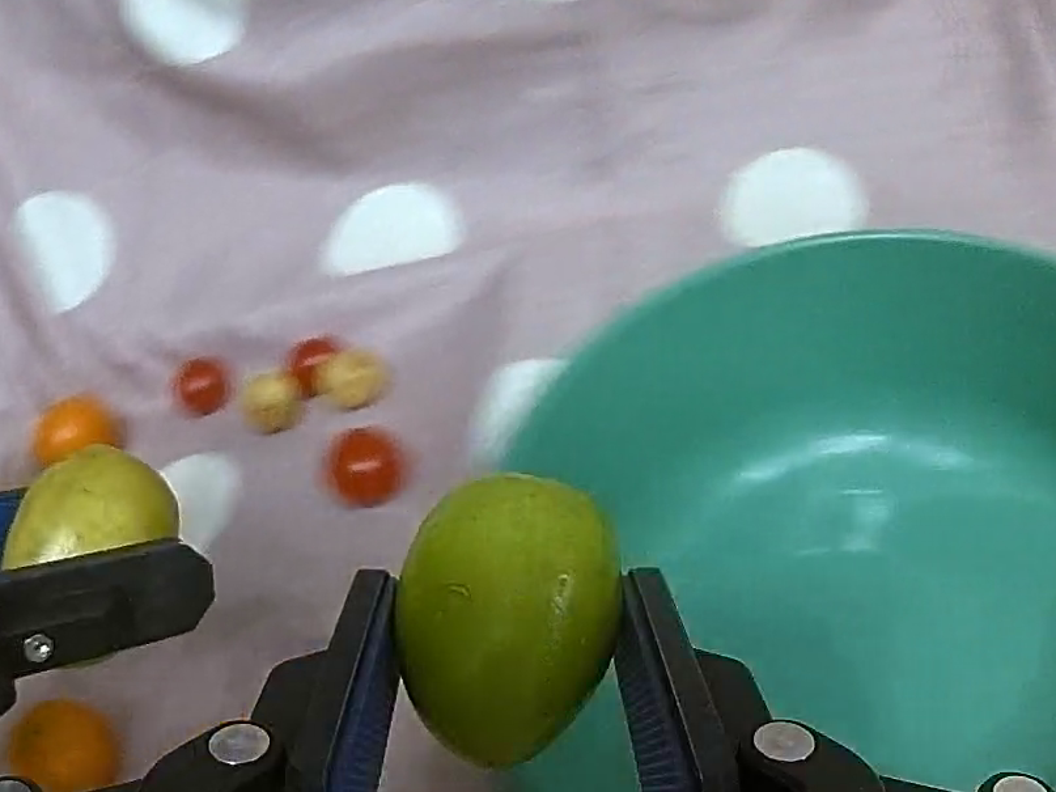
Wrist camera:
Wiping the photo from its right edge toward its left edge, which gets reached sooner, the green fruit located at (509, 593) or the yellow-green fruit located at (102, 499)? The green fruit
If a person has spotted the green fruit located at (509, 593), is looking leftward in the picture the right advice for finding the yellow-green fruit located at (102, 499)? Yes
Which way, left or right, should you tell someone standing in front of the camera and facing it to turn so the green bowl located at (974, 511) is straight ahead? Left
